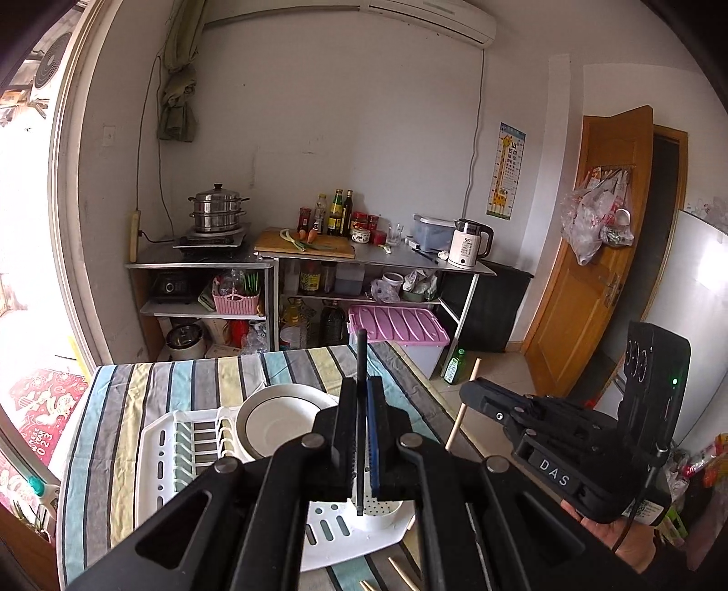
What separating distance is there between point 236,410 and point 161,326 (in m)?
1.239

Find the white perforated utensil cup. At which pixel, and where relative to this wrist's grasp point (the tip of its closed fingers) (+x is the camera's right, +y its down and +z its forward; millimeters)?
(380, 516), offset (24, 198, 127)

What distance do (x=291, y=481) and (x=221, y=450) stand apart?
388mm

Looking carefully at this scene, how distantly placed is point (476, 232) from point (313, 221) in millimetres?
871

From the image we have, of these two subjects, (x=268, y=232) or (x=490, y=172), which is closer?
(x=268, y=232)

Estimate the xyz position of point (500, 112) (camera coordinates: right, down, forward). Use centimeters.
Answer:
(93.9, -133.4, 133.0)

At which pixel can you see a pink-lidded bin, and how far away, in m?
[395,325], 1.540 m

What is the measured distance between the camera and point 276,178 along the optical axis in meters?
1.364

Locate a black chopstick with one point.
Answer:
(361, 436)

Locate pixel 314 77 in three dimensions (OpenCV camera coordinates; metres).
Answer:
(-0.247, -1.294, 1.116)

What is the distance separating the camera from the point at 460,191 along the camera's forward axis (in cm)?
158.0

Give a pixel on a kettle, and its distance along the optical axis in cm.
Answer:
(468, 241), 126.8 cm

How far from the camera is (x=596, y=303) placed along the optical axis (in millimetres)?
1129

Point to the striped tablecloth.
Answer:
[114, 408]

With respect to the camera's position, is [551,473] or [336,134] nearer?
[551,473]

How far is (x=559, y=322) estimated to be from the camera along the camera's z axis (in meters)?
1.539

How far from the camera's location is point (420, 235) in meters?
1.524

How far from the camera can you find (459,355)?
1.555m

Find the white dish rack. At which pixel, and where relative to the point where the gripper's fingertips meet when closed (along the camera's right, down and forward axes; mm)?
[182,449], offset (-270, 174, 196)

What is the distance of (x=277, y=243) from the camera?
1.183 meters

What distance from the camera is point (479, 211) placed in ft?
5.483

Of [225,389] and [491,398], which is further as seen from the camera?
[225,389]

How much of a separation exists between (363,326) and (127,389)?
1187 mm
